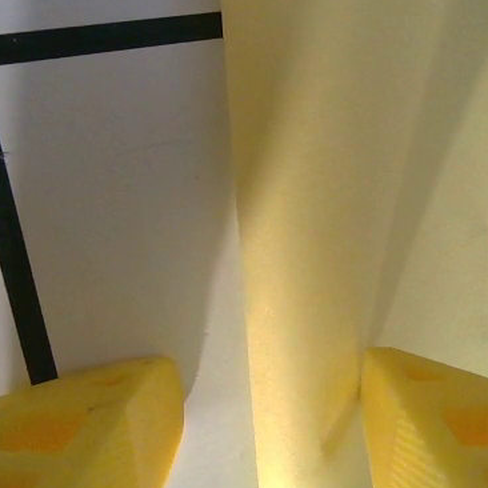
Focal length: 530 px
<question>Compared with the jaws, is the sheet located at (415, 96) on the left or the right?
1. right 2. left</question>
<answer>1. right</answer>
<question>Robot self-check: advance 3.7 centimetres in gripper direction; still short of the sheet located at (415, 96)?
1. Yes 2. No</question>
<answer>2. No</answer>
